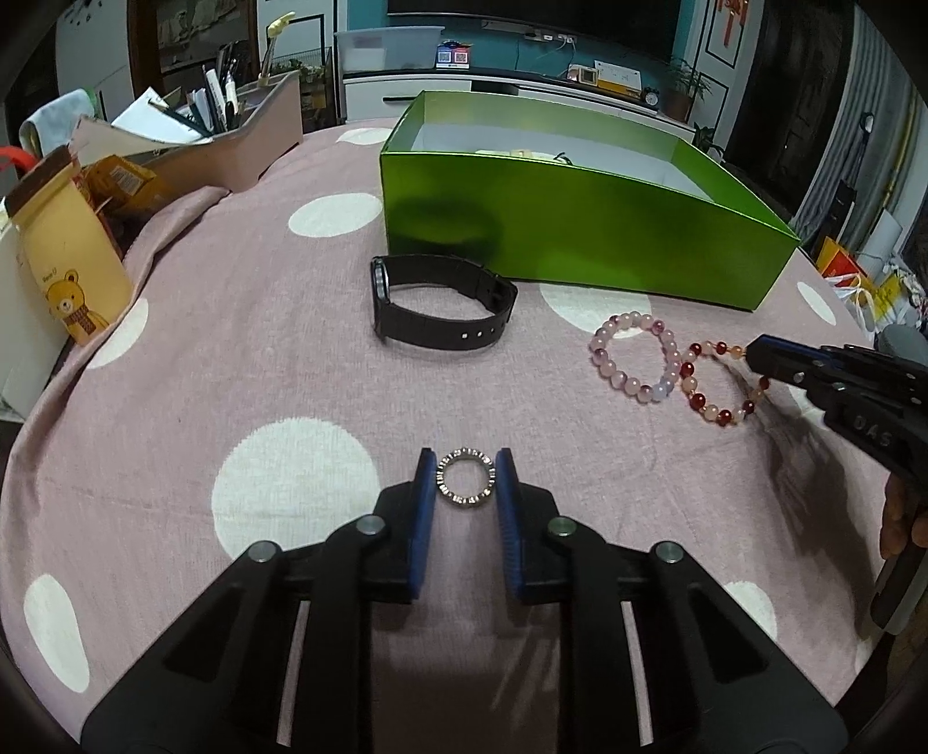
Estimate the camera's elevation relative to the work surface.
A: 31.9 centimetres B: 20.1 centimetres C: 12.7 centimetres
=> C
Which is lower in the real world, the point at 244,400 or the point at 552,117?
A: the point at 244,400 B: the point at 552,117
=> A
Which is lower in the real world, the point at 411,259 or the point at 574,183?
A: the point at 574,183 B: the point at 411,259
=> B
